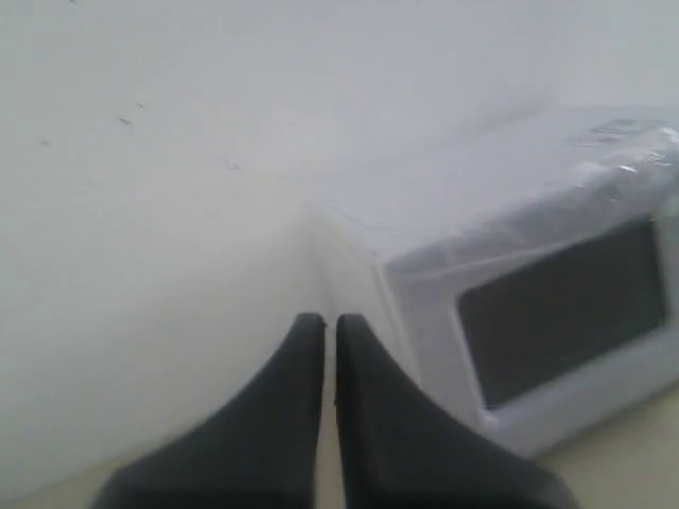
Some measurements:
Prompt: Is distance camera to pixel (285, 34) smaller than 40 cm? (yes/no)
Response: no

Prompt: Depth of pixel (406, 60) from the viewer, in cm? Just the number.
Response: 70.3

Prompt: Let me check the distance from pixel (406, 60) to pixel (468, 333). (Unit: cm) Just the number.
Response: 40.2

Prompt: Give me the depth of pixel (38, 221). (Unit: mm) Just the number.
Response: 622

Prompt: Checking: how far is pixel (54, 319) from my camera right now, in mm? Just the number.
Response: 653

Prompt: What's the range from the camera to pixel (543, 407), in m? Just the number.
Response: 0.495

